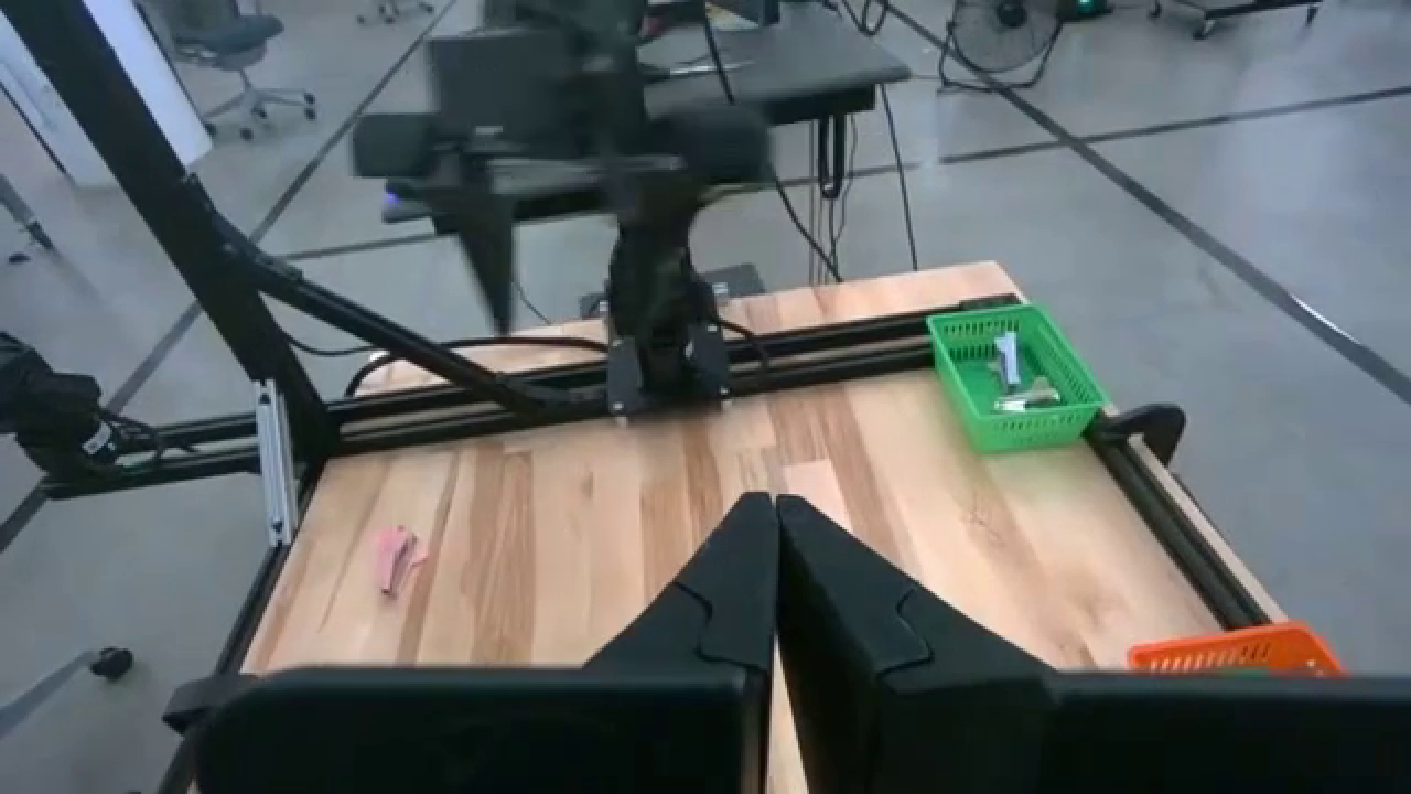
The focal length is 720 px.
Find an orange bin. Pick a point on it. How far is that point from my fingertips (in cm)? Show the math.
Where the fingertips would meet: pixel (776, 522), depth ≈ 10.9 cm
Orange bin: pixel (1282, 649), depth ≈ 43.1 cm
Forward = object depth − fingertip depth = 43.1 − 10.9 = 32.2 cm
Right of the fingertips ≈ 33.9 cm
Down from the fingertips ≈ 13.3 cm
Straight-line distance = √(forward² + right² + down²) = √(32.2² + 33.9² + 13.3²) = 48.6 cm
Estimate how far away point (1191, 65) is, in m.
3.546
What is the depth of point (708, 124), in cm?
30.2
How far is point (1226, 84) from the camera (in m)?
3.313
